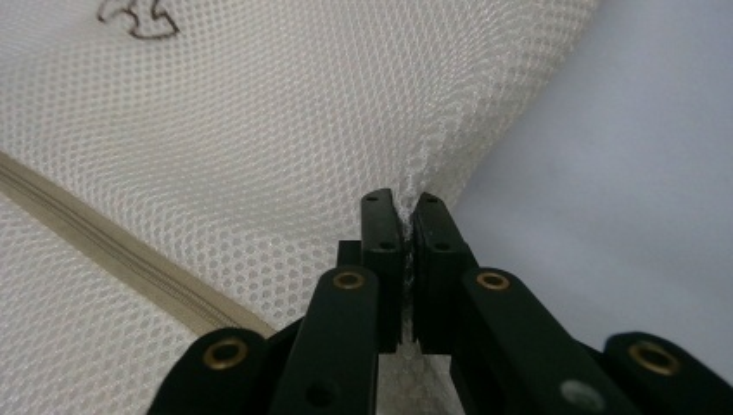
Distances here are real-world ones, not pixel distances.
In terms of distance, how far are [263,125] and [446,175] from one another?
10.1 cm

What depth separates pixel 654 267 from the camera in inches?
5.76

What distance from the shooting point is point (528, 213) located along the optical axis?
15.9cm

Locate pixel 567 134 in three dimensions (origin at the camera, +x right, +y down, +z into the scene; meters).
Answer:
(0.093, -0.034, 0.170)

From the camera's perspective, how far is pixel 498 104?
0.126 metres

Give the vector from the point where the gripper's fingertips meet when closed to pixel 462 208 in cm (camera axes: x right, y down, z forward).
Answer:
(3.4, -0.8, 5.1)

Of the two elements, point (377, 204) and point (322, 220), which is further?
point (322, 220)

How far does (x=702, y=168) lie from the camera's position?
159 millimetres

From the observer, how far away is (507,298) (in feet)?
0.216

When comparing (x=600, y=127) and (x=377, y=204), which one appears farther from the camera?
(x=600, y=127)

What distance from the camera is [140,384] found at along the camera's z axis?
0.400 ft

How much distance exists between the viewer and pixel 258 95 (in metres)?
0.191

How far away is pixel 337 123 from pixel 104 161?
115 mm

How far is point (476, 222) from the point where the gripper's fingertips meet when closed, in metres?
0.061

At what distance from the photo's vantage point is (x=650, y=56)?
0.594ft

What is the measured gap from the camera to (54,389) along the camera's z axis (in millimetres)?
127

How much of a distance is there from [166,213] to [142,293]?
35 mm

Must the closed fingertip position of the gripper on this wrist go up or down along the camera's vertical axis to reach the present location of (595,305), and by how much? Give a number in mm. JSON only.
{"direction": "down", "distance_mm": 29}

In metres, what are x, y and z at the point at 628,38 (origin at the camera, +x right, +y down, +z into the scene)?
(0.131, -0.085, 0.186)

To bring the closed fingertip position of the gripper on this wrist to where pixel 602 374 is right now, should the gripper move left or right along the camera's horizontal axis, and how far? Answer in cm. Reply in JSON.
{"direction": "right", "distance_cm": 2.2}

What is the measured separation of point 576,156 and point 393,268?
12.8 centimetres

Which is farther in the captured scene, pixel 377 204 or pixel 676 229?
pixel 676 229

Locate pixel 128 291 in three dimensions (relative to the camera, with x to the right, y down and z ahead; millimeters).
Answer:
(-92, 32, 145)

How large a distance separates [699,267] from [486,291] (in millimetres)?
133

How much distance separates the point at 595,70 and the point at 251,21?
178 millimetres
